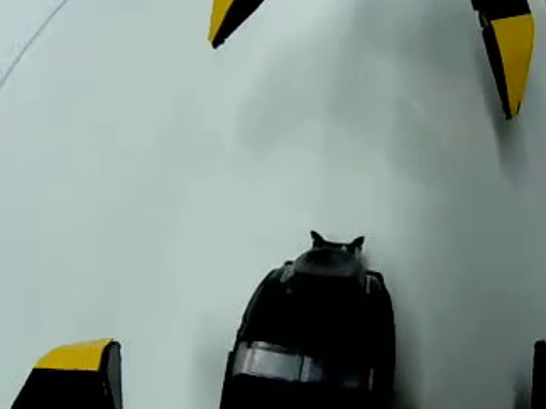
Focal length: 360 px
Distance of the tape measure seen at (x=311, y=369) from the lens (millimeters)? About 76 mm
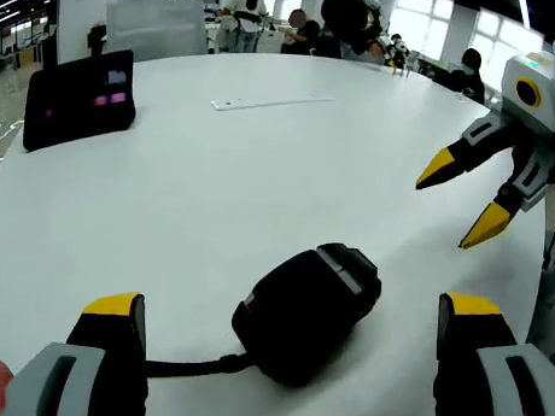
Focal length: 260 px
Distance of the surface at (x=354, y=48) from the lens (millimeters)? About 1281 mm
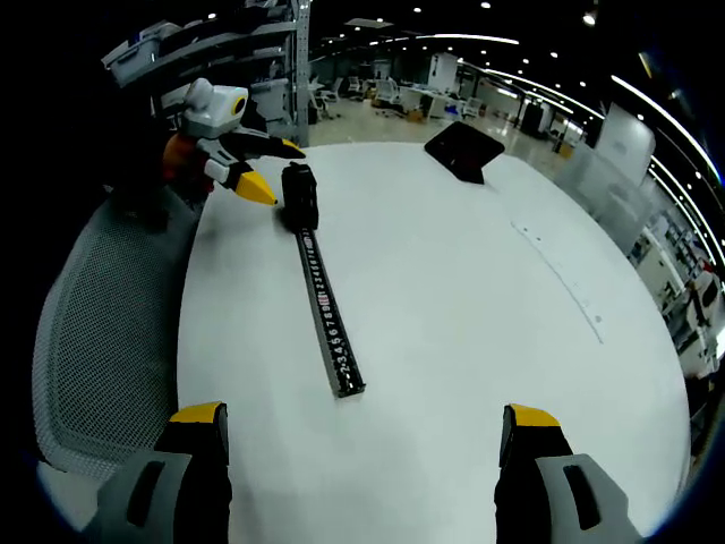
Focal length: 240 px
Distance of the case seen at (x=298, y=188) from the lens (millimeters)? About 302 mm
